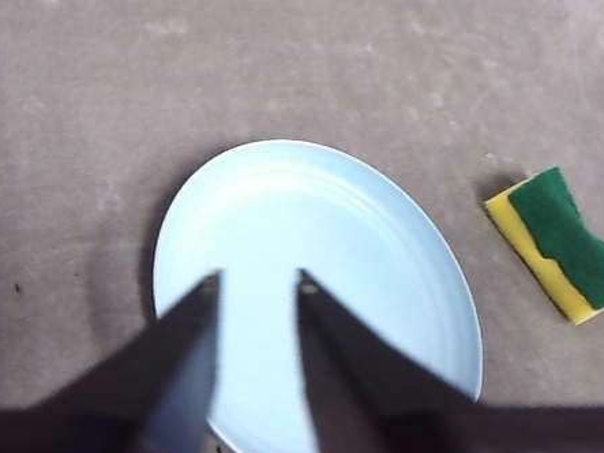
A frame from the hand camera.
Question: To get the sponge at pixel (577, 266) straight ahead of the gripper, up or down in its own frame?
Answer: down

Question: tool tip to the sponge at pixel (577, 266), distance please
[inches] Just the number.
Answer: 15.1

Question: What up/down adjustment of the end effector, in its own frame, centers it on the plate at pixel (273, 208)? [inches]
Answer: down by 3.5

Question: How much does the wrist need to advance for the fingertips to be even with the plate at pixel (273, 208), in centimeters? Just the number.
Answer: 24.6

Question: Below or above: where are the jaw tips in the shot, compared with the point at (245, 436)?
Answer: Above

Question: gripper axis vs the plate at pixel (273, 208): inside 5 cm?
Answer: No

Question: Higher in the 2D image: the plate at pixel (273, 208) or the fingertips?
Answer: The plate at pixel (273, 208)

